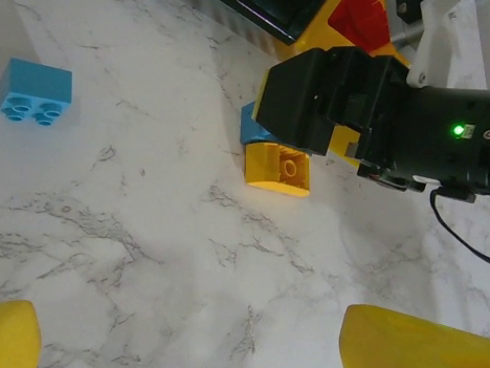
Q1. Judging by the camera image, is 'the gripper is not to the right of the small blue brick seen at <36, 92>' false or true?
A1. false

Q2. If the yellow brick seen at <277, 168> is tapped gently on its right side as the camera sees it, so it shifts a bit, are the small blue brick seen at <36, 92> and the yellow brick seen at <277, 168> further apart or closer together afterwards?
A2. closer together

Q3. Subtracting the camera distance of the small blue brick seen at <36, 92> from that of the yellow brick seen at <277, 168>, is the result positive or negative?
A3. positive

